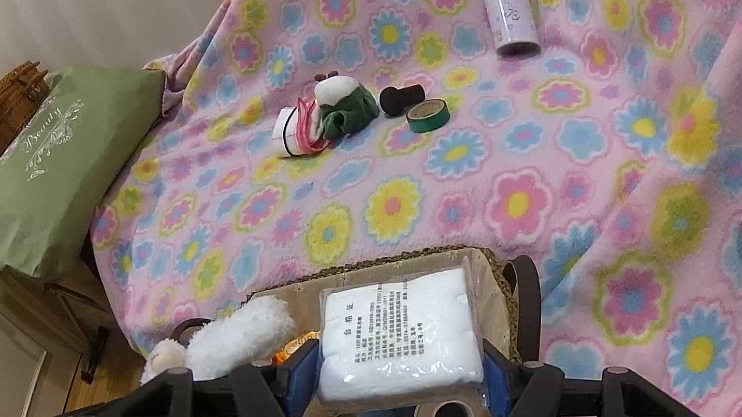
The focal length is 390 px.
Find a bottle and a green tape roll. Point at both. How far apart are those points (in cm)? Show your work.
Bottle: pixel (508, 10), depth ≈ 42.6 cm
Green tape roll: pixel (427, 115), depth ≈ 41.1 cm
Gap in the image plane ≈ 20.4 cm
Depth gap = 42.6 - 41.1 = 1.5 cm
Total distance = √(gap in the image plane² + depth gap²) = √(20.4² + 1.5²) = 20.5 cm
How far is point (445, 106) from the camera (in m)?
0.409
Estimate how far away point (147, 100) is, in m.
0.576
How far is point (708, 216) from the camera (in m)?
0.208
